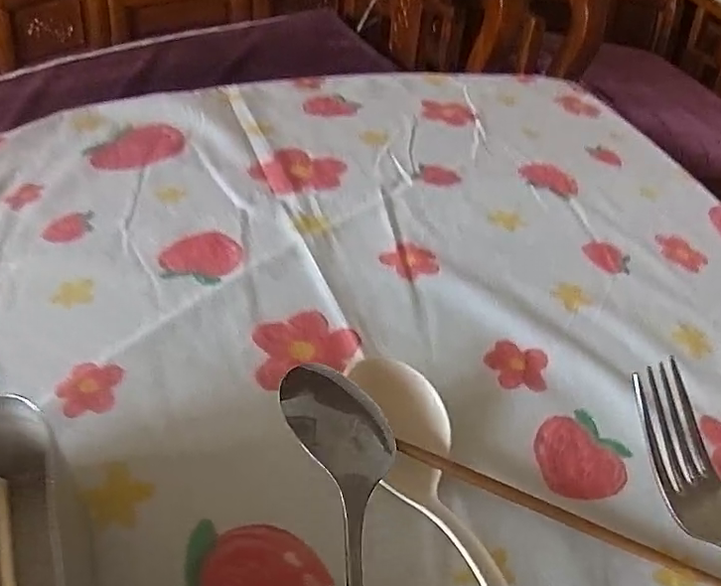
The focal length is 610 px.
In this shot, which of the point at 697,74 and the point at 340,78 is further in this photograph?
the point at 697,74

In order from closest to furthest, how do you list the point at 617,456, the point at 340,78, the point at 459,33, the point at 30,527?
the point at 30,527 < the point at 617,456 < the point at 340,78 < the point at 459,33

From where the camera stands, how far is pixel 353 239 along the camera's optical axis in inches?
14.86

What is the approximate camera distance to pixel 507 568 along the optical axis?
224 mm

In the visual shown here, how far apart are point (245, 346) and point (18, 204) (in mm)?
236

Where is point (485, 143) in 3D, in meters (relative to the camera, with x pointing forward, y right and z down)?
(0.504, 0.103, -0.131)

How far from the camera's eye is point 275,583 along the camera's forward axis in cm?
21.1

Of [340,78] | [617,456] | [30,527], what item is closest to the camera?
[30,527]

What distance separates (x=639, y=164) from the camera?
0.53 m

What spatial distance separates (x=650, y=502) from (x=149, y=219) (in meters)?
0.34

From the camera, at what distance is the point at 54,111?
78.0 cm

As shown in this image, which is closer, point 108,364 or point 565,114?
point 108,364

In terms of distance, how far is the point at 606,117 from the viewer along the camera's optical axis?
0.61 m

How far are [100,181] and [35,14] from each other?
2.618ft

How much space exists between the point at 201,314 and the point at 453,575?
186 mm

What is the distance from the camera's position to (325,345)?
309 millimetres

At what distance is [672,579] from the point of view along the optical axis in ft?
0.73

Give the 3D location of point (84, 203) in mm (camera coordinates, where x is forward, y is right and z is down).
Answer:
(398, -190, -72)

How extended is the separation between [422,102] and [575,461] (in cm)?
39.2

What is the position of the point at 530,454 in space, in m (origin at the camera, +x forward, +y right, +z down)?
(0.268, 0.079, 0.072)

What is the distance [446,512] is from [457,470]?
1.9 centimetres

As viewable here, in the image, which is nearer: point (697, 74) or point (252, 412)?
point (252, 412)

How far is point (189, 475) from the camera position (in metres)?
0.24
